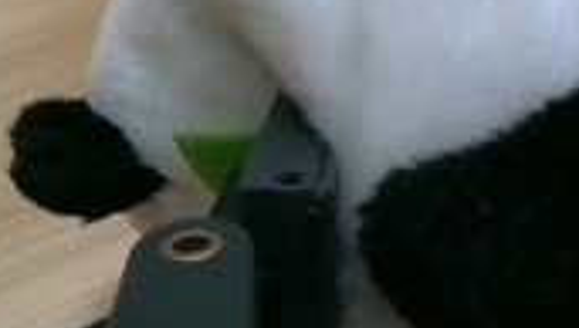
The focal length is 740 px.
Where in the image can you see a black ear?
(563, 218)

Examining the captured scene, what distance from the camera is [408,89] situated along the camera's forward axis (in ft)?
0.32

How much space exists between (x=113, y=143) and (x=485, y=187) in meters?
0.07

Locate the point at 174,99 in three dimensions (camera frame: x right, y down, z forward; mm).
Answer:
(-18, -11, 125)

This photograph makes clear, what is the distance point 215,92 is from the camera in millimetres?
129

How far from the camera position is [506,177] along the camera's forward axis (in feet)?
0.28

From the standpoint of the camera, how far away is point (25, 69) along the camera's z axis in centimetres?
25.6

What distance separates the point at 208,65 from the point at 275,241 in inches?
2.02

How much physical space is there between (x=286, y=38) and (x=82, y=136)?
43 millimetres

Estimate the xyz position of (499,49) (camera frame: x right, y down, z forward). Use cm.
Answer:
(2.7, -1.5, 8.9)

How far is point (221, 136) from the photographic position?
0.13 meters

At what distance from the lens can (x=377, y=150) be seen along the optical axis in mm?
92

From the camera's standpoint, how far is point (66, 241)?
222mm

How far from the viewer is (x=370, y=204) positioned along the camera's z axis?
0.09 meters
